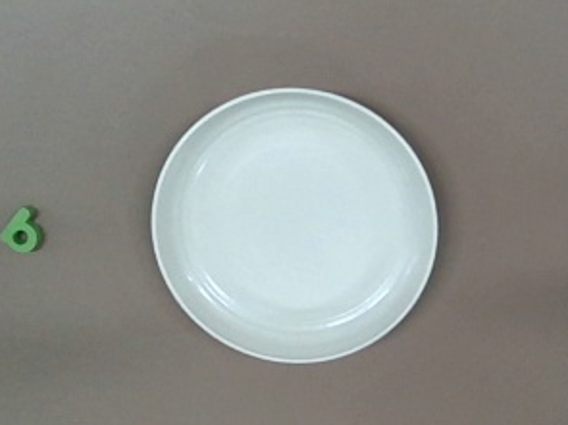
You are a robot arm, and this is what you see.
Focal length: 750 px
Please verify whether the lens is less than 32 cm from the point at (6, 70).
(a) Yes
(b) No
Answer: b
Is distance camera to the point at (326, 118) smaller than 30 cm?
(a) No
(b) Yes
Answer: a
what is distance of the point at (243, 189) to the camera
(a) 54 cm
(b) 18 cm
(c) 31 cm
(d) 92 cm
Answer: a
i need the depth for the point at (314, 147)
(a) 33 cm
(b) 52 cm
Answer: b
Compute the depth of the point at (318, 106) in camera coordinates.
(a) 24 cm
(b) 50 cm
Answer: b
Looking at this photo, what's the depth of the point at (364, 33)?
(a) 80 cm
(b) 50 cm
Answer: b
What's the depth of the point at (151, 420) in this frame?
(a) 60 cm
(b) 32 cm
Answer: a
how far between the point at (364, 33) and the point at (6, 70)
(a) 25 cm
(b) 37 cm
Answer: a
